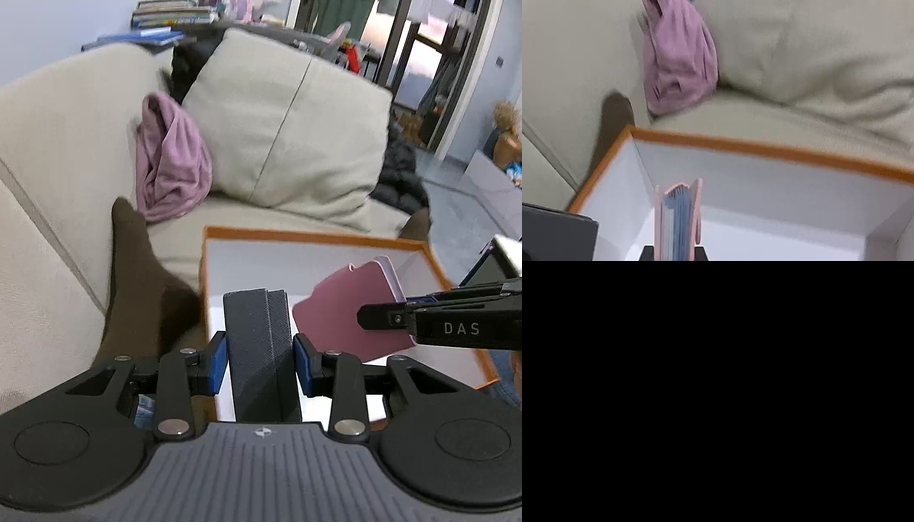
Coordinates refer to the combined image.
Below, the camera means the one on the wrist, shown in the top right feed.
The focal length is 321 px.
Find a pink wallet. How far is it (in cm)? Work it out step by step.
Position in the image: (677, 254)
Endpoints: (654, 257), (694, 258)
Size in pixels = sqrt((694 - 654)^2 + (258 - 257)^2) = 40 px
True size: about 1.5 cm
Depth = focal length * true size / size in pixels = 321 * 1.5 / 40 = 12.0 cm
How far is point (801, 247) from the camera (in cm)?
30.7
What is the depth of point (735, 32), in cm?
43.4
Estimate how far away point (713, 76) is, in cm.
46.9
